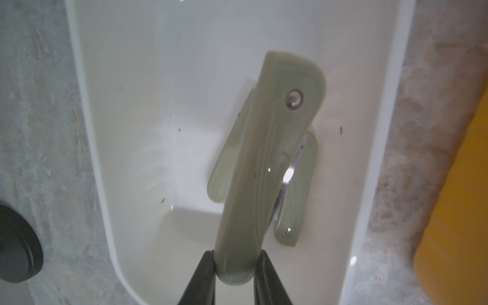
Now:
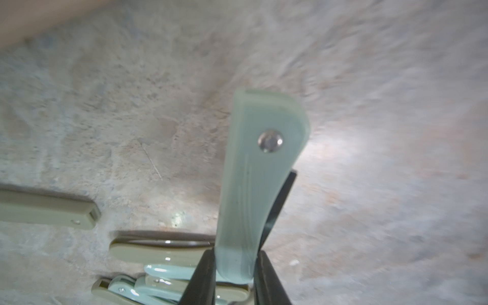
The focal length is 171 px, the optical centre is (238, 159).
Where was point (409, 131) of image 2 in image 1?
out of view
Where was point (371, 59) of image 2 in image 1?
out of view
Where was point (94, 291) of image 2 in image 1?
out of view
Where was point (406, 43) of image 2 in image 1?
out of view
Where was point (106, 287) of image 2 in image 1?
out of view
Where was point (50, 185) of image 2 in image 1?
out of view
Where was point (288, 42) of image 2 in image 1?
out of view
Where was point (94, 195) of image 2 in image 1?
out of view
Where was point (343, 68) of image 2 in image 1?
out of view
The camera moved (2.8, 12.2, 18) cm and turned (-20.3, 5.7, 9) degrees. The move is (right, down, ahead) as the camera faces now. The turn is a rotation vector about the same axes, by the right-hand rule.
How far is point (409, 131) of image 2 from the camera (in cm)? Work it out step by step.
Match in image 1: out of view, so can't triangulate
Estimated depth: about 7.9 cm
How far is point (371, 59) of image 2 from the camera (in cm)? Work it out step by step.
Match in image 1: out of view, so can't triangulate
Estimated depth: about 6.4 cm
